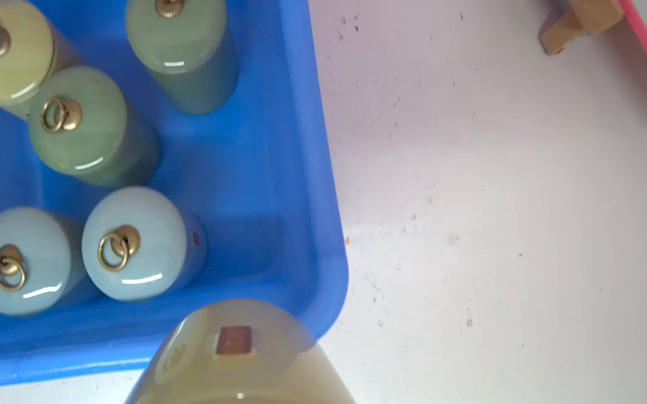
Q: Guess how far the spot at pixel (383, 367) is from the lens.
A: Maybe 32.1 centimetres.
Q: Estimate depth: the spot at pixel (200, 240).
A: I'd estimate 28.1 centimetres.
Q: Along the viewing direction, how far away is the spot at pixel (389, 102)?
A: Depth: 36.1 centimetres.
